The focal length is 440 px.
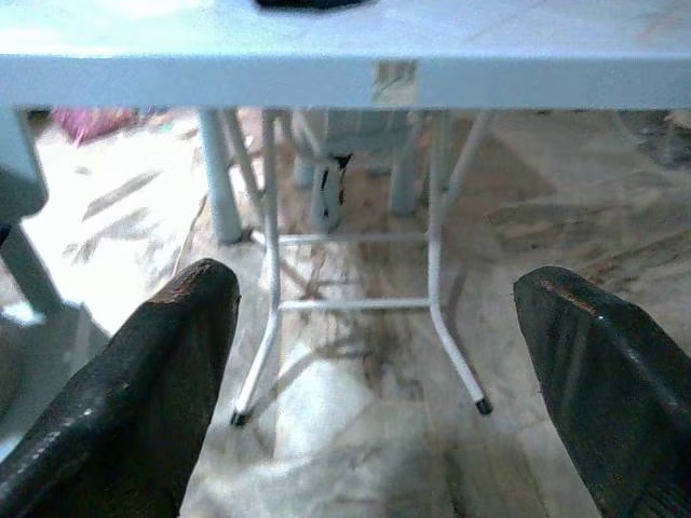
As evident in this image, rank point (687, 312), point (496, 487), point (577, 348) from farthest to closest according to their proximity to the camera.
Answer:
point (687, 312)
point (496, 487)
point (577, 348)

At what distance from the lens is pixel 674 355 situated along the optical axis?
0.209 feet

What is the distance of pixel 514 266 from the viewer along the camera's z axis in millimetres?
1180

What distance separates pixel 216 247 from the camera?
123.3cm

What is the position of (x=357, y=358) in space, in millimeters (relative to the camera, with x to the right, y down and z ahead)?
(27, 231, 972)

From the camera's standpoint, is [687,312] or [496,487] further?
[687,312]

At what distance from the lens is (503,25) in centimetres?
38.0

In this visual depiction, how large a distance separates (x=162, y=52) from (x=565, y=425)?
33.6 cm

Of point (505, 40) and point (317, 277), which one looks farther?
point (317, 277)

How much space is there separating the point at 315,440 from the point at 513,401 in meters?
0.41

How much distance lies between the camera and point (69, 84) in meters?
0.31

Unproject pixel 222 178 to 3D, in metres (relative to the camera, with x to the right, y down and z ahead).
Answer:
(-0.320, -0.200, 1.134)

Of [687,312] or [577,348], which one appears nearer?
[577,348]

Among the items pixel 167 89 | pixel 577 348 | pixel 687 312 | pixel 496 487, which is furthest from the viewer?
pixel 687 312

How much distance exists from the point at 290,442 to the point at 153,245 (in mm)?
714

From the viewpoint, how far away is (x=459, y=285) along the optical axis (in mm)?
1129

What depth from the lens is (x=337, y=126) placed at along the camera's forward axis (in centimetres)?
80.1

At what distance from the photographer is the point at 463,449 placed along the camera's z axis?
2.733 feet

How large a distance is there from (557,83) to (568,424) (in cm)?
32.3

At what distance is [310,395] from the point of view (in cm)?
91.1

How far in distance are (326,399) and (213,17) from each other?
73.5 centimetres

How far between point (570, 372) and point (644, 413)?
0.66 inches

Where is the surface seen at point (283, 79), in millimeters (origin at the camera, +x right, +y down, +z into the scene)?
(-46, -129, 318)
